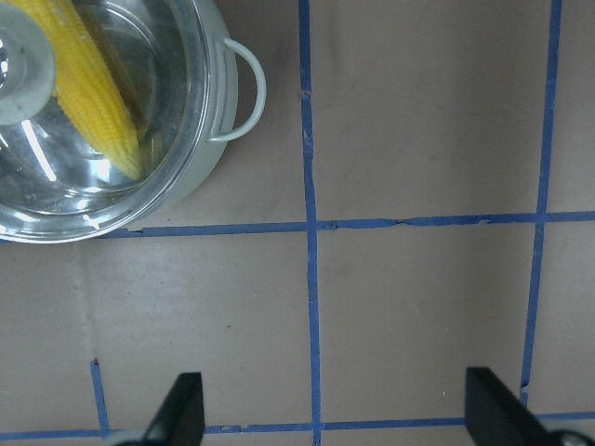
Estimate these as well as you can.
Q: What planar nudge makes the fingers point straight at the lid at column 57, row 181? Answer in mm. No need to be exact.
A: Left: 222mm / up: 69mm.
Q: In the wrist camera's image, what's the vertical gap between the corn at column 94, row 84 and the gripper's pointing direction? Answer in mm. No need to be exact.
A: Up: 144mm.
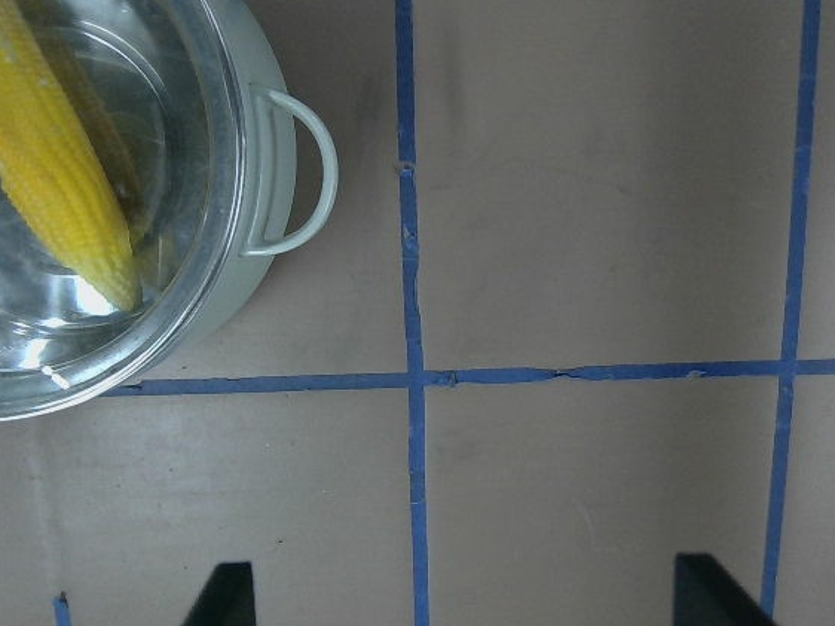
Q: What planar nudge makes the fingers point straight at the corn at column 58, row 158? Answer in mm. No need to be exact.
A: Left: 176mm / up: 116mm.
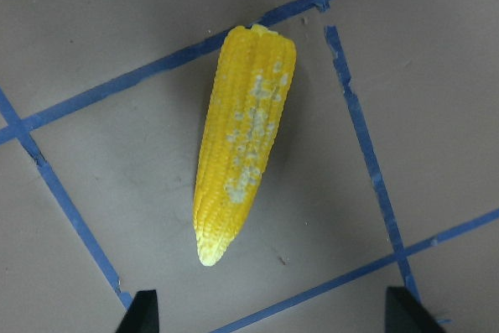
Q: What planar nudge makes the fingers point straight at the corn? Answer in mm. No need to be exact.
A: Left: 12mm / up: 52mm.
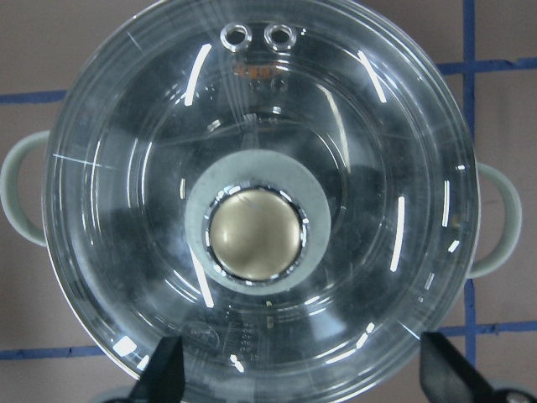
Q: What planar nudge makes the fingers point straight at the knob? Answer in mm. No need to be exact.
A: Left: 17mm / up: 44mm.
